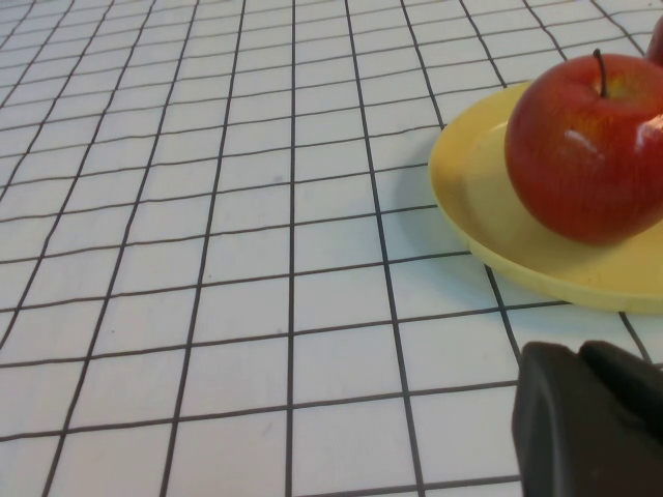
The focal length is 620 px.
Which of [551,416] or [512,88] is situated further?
[512,88]

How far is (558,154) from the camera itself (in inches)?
10.34

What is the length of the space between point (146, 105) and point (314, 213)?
0.207 m

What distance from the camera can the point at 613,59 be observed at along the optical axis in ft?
0.881

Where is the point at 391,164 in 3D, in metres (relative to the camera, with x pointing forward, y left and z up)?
(0.382, -0.039, 0.056)

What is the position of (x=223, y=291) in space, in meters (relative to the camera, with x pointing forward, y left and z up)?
(0.324, 0.054, -0.018)

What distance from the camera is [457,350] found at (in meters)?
0.274

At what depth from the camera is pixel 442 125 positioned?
0.404 m

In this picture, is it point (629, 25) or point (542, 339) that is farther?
point (629, 25)

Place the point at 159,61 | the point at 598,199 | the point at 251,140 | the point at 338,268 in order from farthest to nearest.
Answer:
the point at 159,61 → the point at 251,140 → the point at 338,268 → the point at 598,199

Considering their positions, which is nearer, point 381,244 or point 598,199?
point 598,199

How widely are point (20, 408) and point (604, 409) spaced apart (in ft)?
0.896

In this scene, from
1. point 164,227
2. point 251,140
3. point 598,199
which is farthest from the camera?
point 251,140

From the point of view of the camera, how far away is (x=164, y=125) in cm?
45.9

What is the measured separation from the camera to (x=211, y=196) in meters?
0.386

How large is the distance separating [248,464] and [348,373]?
57 millimetres

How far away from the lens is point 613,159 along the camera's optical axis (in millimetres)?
249

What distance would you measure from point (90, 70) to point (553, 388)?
0.547 meters

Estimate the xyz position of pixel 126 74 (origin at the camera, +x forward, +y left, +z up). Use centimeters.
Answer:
(53.3, 17.0, 15.4)

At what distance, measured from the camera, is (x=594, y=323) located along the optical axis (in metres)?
0.273

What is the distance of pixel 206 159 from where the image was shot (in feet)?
1.370

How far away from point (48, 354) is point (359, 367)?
0.510 feet

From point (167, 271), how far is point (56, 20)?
0.451 m
